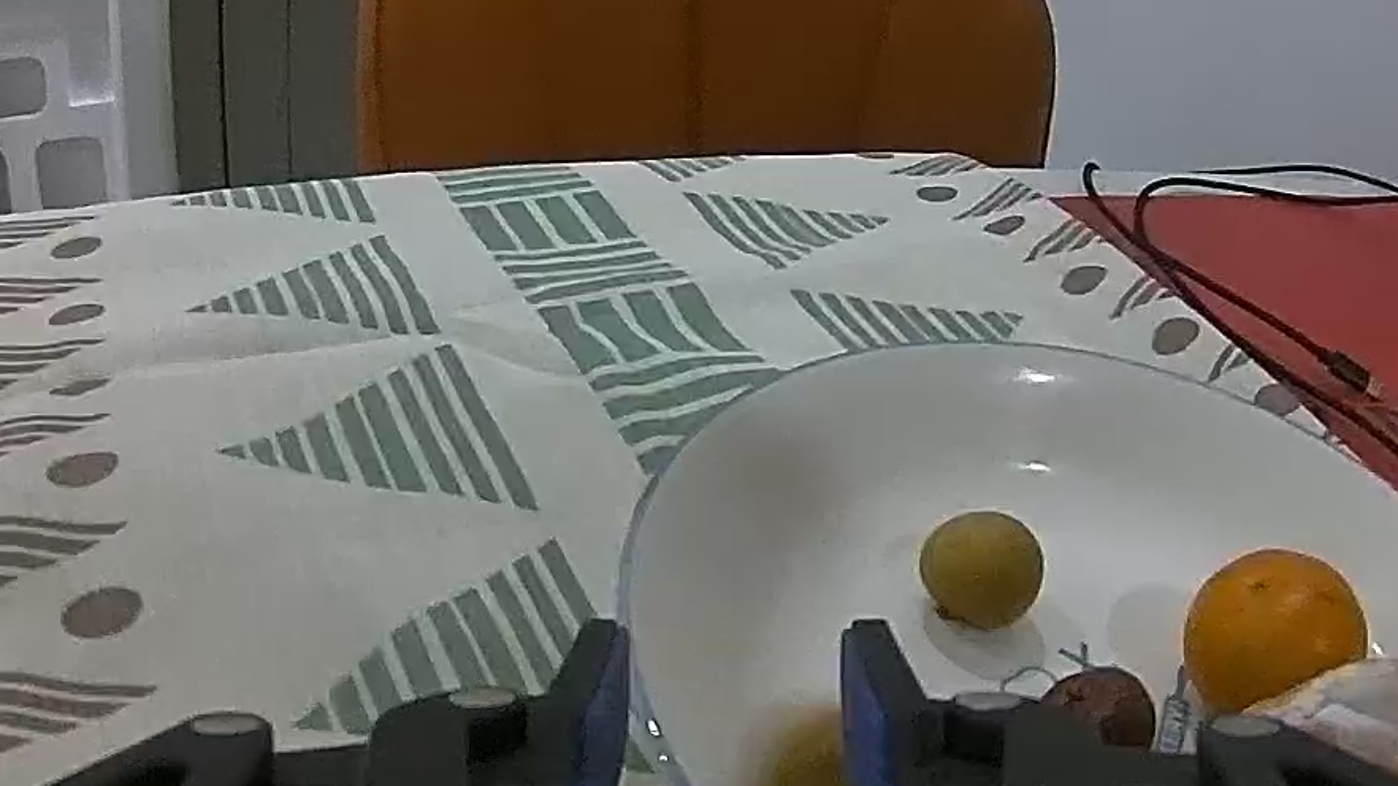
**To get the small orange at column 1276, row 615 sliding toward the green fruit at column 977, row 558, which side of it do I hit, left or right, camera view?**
Right

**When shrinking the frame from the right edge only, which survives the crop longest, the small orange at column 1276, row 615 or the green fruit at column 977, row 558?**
The green fruit

